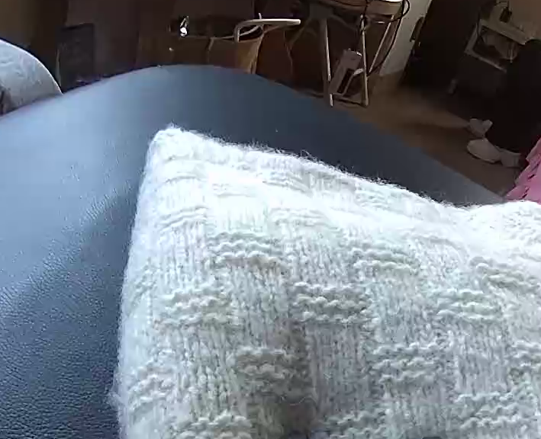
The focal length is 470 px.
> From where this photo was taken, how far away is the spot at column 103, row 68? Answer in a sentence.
In this image, the depth of the spot at column 103, row 68 is roughly 114.0 centimetres.
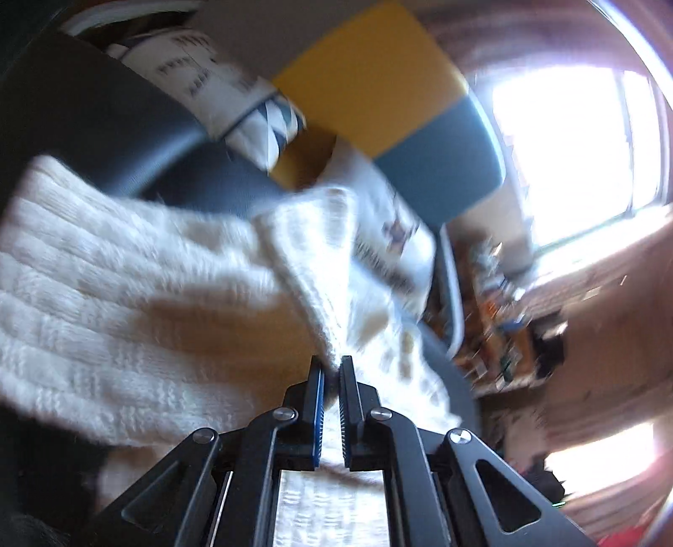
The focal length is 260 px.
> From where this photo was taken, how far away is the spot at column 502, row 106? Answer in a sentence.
In this image, the depth of the spot at column 502, row 106 is roughly 70.2 centimetres.
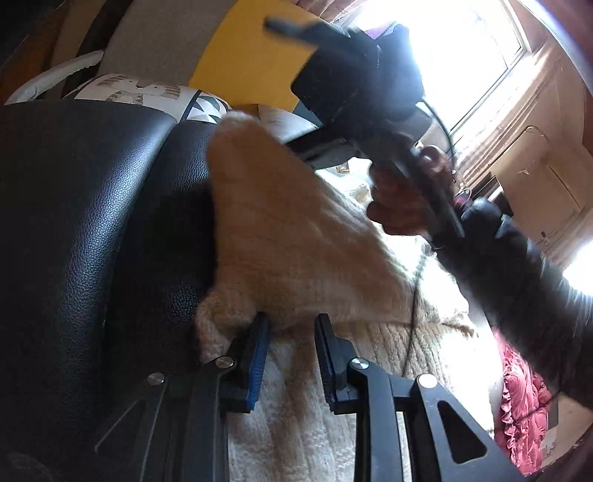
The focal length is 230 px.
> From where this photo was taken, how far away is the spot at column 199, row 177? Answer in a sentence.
In this image, the depth of the spot at column 199, row 177 is roughly 17.6 centimetres.
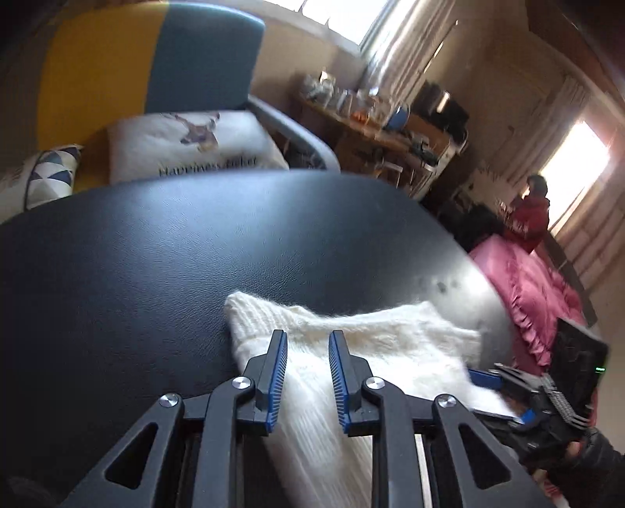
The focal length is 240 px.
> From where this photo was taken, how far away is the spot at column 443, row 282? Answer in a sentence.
In this image, the depth of the spot at column 443, row 282 is roughly 36.4 centimetres.
